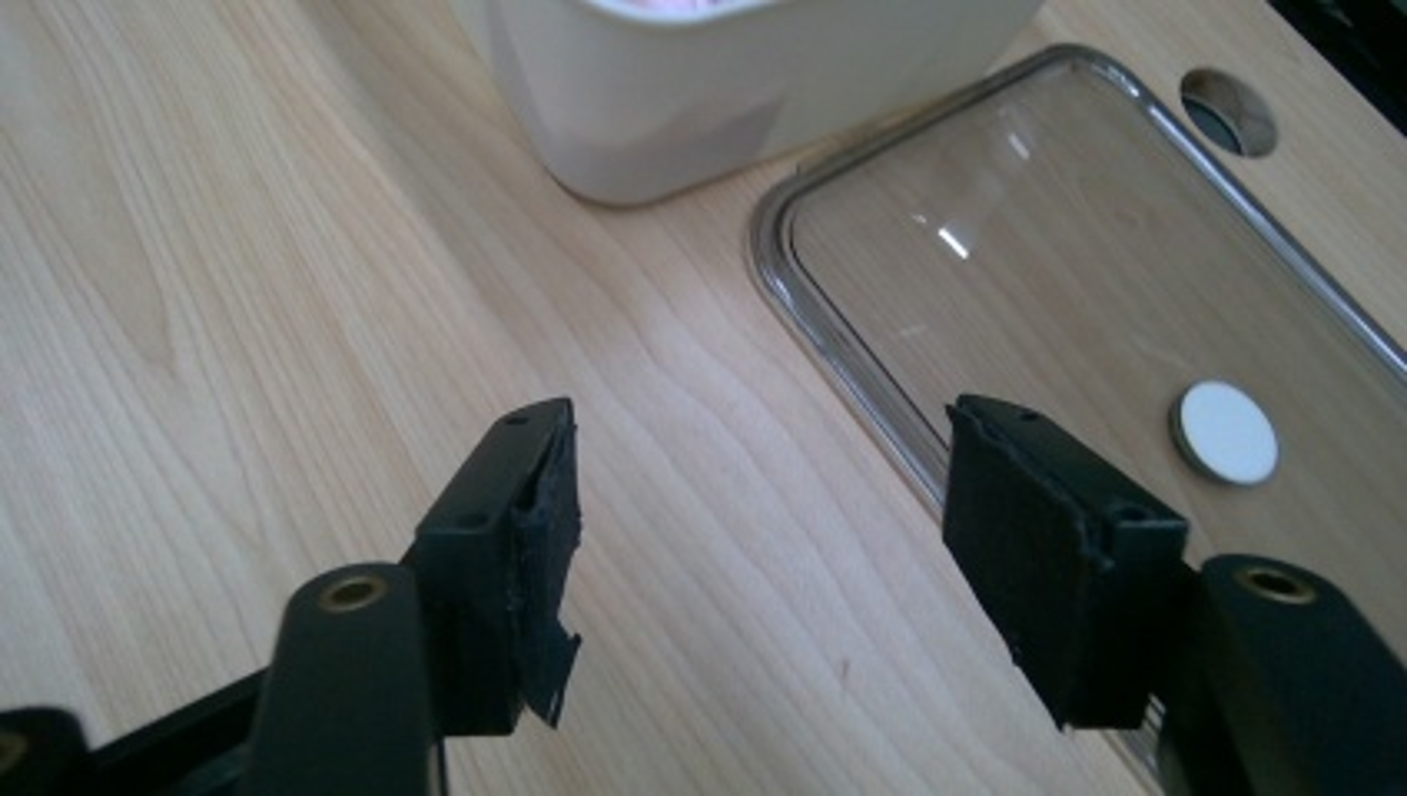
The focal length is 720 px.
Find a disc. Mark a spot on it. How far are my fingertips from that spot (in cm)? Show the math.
Where the fingertips would meet: pixel (759, 439), depth ~ 11.2 cm
Disc: pixel (1226, 436), depth ~ 23.7 cm
Forward = object depth - fingertip depth = 23.7 - 11.2 = 12.5 cm
Right of the fingertips ~ 16.4 cm
Down from the fingertips ~ 0.6 cm
Total distance = sqrt(forward**2 + right**2 + down**2) = sqrt(12.5**2 + 16.4**2 + 0.6**2) = 20.6 cm
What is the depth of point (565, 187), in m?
0.220
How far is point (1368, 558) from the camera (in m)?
0.237
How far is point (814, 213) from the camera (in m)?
0.235
